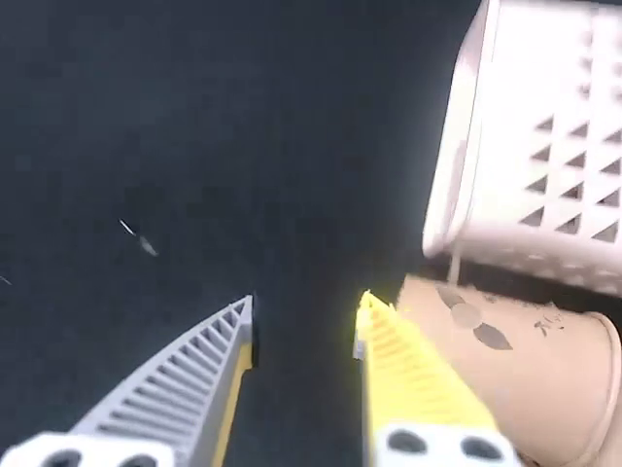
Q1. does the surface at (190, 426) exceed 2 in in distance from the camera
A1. Yes.

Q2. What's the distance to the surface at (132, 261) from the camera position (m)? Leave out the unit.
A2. 0.262

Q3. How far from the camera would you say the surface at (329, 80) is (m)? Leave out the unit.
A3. 0.285

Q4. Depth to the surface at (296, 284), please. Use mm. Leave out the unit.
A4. 251

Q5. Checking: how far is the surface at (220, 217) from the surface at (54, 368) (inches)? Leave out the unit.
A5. 5.0

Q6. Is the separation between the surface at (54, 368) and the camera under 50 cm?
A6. Yes.

